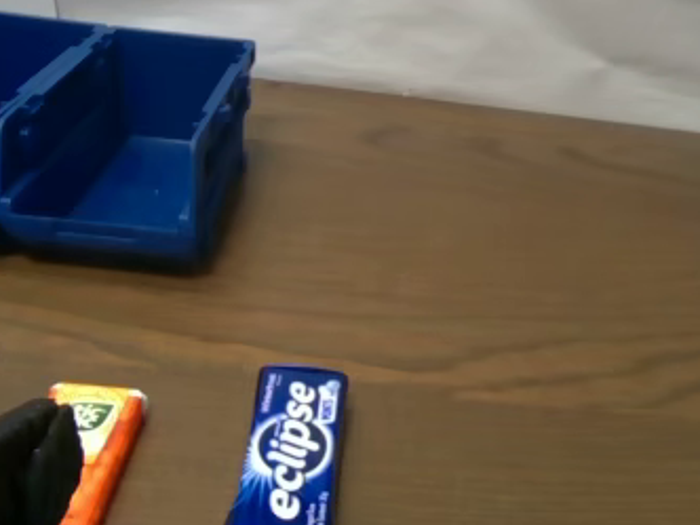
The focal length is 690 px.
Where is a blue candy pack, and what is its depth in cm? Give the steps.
Pixel: (281, 517)
Opposite edges: (245, 461), (335, 468)
Span in the image = sqrt((335 - 245)^2 + (468 - 461)^2) = 90 px
Physical span: about 3.3 cm
Distance = focal length * physical span / span in the image = 690 * 3.3 / 90 = 25.3 cm
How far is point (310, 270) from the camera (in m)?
0.395
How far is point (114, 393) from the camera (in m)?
0.276
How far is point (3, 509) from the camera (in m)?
0.074
